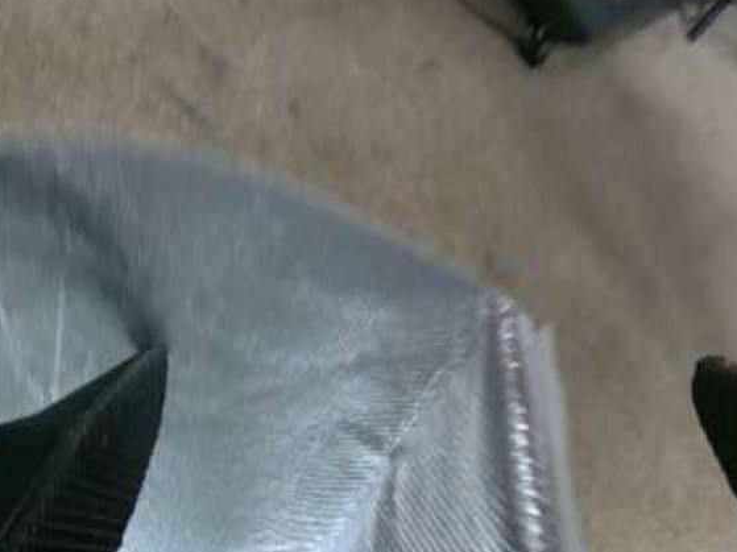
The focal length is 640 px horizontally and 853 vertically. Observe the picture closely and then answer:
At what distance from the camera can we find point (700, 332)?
803 millimetres

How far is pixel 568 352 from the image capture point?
2.193ft

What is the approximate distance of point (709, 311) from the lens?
2.722 ft

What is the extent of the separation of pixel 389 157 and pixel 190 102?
0.707ft

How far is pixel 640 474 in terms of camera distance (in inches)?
24.25

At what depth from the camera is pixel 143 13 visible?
25.69 inches

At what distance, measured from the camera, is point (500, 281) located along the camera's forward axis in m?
0.682

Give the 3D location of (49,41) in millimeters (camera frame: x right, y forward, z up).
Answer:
(-280, 574, 154)

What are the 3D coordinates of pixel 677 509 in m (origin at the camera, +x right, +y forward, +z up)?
(0.303, 0.613, -0.172)

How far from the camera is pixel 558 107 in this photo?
3.100ft

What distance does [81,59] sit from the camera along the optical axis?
0.580 meters

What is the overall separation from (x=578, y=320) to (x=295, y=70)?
375 millimetres

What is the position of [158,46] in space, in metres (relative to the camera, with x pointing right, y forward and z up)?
(-0.204, 0.638, 0.166)

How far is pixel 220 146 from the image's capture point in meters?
0.597

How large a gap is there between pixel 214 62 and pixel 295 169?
0.126 metres
